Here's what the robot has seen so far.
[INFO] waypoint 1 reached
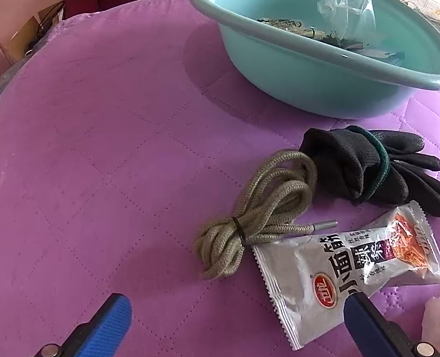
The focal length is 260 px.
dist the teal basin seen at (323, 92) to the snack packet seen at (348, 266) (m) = 0.13
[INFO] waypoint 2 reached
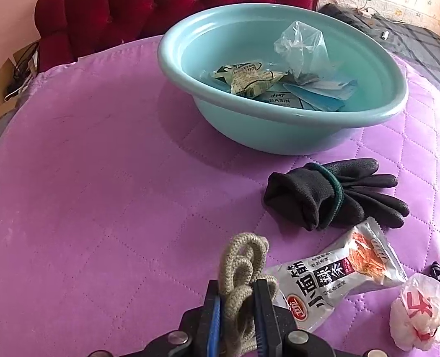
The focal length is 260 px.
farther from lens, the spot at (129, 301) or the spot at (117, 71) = spot at (117, 71)
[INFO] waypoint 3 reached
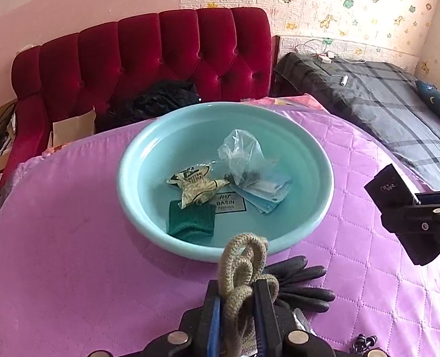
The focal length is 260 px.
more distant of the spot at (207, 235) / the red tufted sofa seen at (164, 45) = red tufted sofa seen at (164, 45)
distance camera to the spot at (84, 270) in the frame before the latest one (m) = 0.21
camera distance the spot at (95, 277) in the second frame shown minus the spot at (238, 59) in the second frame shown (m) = -0.14
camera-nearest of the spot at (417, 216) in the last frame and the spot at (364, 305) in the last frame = spot at (417, 216) in the last frame
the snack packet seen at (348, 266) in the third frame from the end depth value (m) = 0.14
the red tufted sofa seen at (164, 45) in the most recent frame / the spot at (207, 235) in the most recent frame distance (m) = 1.01
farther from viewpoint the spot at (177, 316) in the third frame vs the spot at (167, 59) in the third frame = spot at (167, 59) in the third frame
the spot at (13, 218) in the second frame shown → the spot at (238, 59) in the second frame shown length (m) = 0.36
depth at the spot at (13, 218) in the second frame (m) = 0.23
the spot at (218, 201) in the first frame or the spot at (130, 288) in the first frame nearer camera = spot at (130, 288) in the first frame
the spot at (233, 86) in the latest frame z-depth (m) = 1.23
